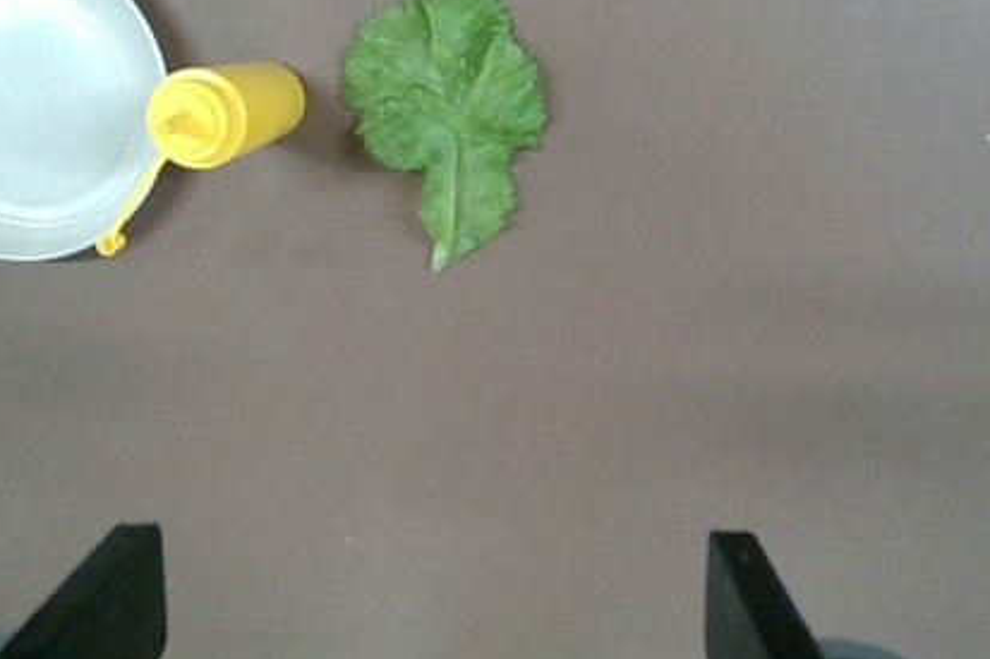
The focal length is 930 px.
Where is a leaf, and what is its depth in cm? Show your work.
Location: (442, 89)
Edge pixels: (395, 5), (507, 209)
Apparent span = √((507 - 395)² + (209 - 5)²) = 233 px
Actual span ≈ 14.0 cm
Depth = focal length · actual span / apparent span = 930 · 14.0 / 233 = 55.9 cm
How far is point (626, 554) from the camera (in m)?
0.62
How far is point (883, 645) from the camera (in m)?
0.63
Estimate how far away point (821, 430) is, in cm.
60.4
